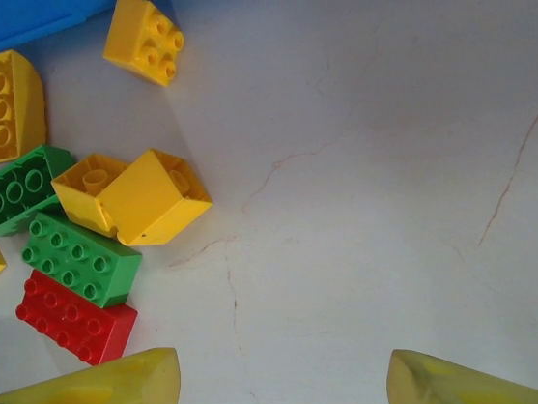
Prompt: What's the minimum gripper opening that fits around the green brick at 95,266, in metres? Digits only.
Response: 0.033

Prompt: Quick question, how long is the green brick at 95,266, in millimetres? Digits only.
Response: 65

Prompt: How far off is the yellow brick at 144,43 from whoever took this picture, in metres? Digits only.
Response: 0.188

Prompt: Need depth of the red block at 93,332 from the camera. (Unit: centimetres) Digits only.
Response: 20.1

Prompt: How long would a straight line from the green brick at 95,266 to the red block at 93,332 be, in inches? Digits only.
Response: 1.4

